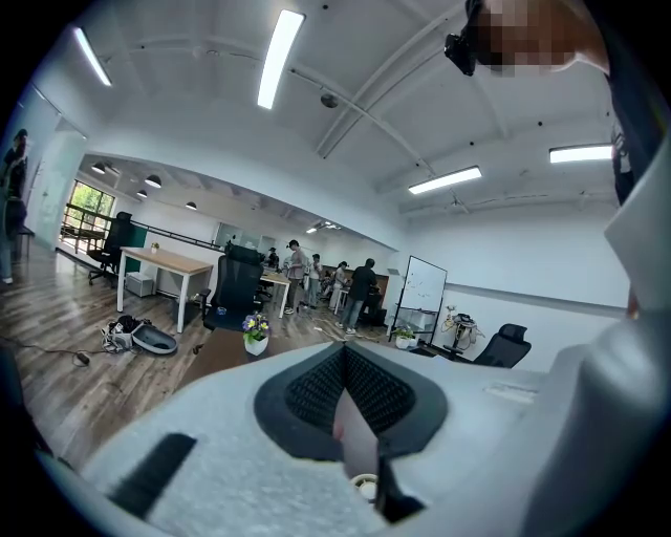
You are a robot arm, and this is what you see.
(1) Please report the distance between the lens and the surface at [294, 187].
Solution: Its depth is about 107.8 in.
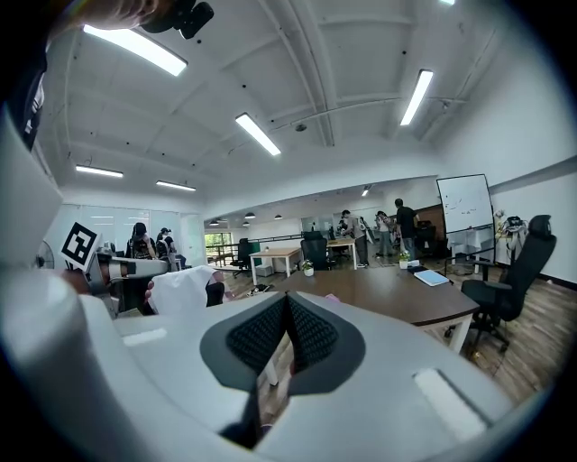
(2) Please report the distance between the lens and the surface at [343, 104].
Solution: Its depth is about 80.9 in.
